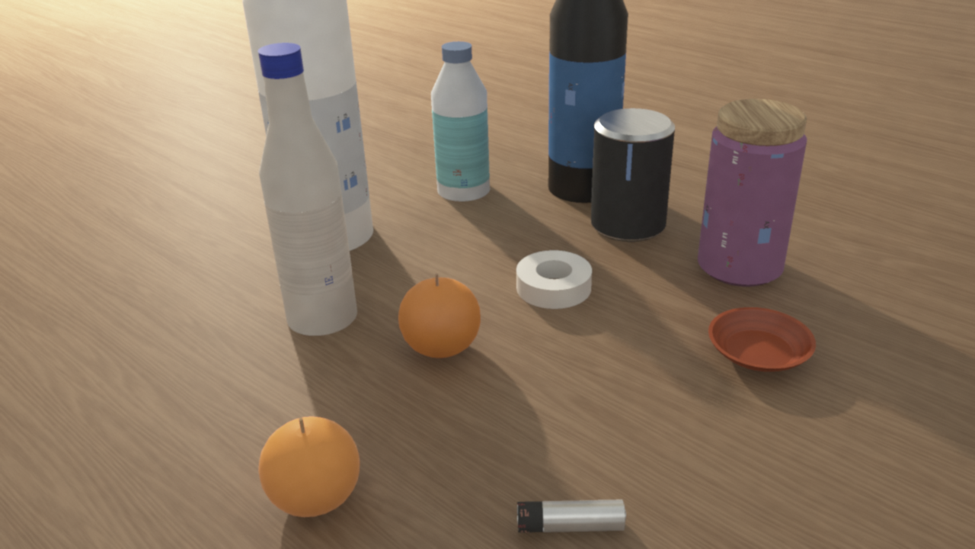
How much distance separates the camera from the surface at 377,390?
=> The camera is 64.6 centimeters from the surface at 377,390.
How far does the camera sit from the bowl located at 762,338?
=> Its depth is about 67.9 centimeters.
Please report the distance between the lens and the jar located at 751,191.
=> Approximately 69.6 centimeters.
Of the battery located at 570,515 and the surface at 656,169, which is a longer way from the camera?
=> The surface at 656,169 is farther.
